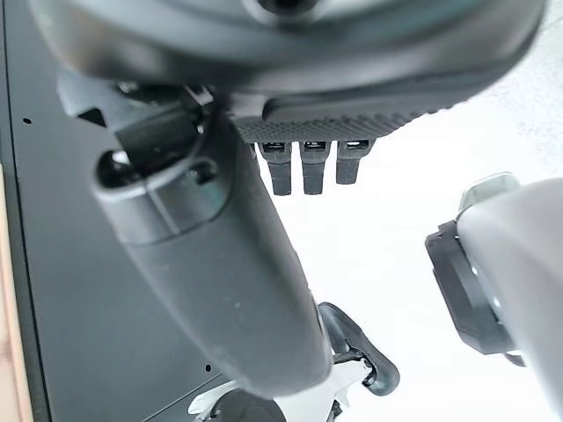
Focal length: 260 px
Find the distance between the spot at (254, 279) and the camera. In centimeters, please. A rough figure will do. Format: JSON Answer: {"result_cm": 7}
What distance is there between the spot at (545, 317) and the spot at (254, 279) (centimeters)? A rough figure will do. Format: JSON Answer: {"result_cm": 15}
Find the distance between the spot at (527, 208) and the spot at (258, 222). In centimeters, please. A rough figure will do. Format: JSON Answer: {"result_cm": 17}
